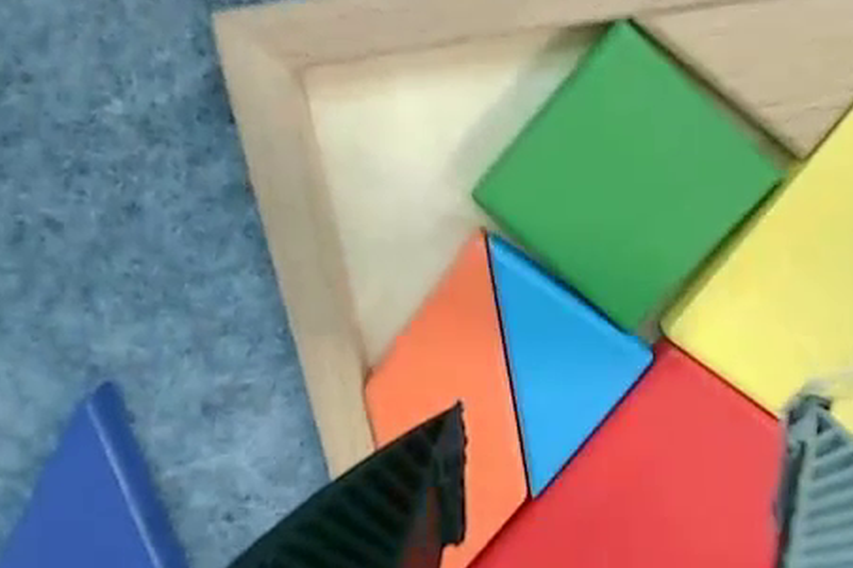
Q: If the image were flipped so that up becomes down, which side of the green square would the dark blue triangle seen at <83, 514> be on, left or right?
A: left
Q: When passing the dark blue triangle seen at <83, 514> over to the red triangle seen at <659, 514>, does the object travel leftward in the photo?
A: no
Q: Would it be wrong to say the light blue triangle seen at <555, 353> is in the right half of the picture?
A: no
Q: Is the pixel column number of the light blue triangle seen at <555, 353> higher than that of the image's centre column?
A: yes
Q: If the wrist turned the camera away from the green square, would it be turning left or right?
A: left
